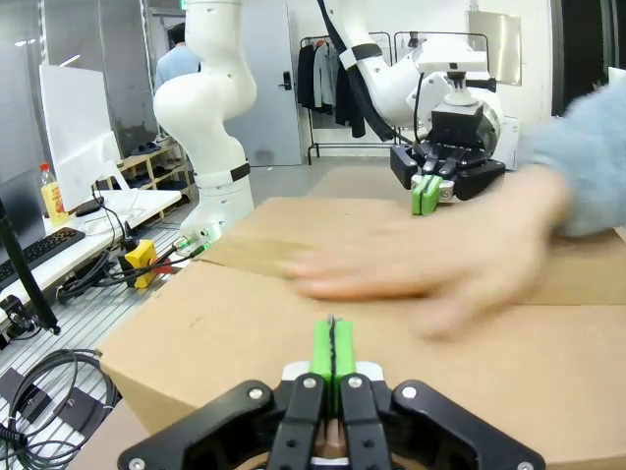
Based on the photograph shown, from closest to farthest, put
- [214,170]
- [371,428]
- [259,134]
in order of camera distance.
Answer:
[371,428] → [214,170] → [259,134]

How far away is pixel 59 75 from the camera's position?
2.116ft

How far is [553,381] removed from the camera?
0.380 feet

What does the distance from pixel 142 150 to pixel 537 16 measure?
4296mm

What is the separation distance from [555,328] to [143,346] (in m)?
0.212

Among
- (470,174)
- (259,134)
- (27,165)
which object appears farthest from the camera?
(259,134)

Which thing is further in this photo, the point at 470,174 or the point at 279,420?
the point at 470,174

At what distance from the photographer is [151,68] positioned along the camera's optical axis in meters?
2.947

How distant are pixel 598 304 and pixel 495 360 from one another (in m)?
0.088

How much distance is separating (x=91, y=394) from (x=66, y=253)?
1.493 ft

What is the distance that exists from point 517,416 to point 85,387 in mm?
572

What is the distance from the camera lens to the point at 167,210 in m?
3.210

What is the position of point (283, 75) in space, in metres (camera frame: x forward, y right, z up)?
(3.549, -0.321, 1.741)

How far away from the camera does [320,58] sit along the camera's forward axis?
11.273 feet

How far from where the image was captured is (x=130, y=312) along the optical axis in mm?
611

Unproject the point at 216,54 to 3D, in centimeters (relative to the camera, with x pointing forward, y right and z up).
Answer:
(57.7, -17.9, 33.6)

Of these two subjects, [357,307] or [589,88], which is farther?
[589,88]

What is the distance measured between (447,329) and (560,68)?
4.093m

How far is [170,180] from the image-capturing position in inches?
129.60

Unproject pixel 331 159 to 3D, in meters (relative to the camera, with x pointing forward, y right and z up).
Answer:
(4.138, 0.223, 0.901)

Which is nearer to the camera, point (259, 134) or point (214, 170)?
point (214, 170)

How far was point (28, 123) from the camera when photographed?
83.80 inches

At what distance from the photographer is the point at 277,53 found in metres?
3.449
